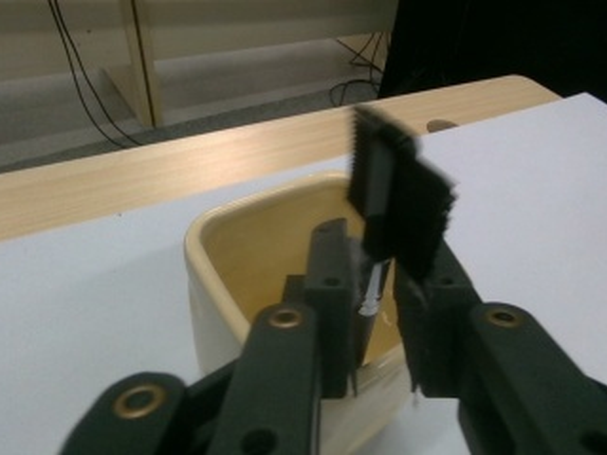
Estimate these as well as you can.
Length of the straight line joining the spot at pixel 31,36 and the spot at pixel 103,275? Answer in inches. Roughly 45.0 in.
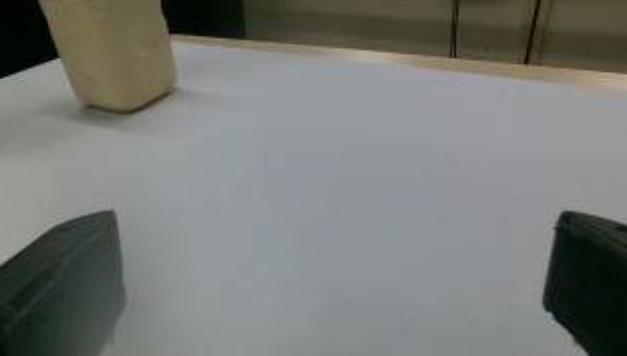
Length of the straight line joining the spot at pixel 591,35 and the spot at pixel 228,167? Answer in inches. Roughly 53.6 in.
